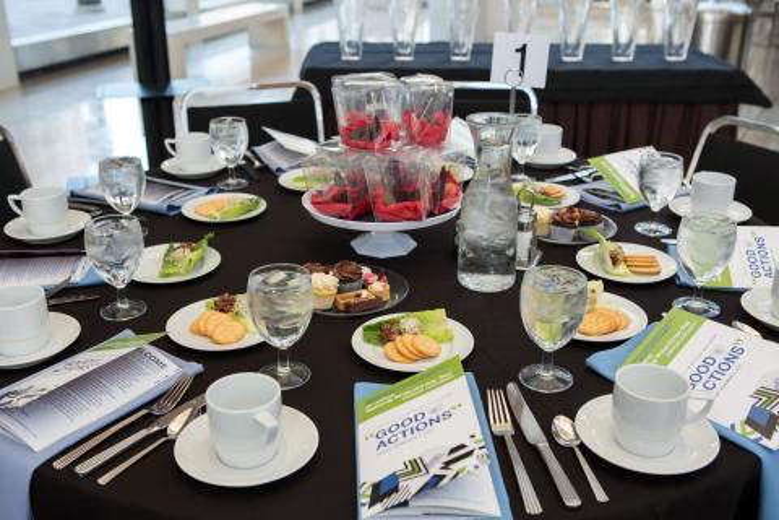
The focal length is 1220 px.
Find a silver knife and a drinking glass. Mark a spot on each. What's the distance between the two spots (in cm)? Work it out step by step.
Silver knife: pixel (137, 437), depth ≈ 130.3 cm
Drinking glass: pixel (281, 316), depth ≈ 136.1 cm
Offset in the image plane ≈ 19.6 cm
Depth offset = 136.1 - 130.3 = 5.8 cm
Distance = √(offset in the image plane² + depth offset²) = √(19.6² + 5.8²) = 20.4 cm
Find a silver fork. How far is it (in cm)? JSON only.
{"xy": [130, 420], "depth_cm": 133.3}
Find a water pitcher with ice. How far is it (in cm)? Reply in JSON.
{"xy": [489, 208], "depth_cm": 165.0}
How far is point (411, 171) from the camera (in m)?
1.69
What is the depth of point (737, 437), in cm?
130.2
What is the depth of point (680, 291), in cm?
163.9
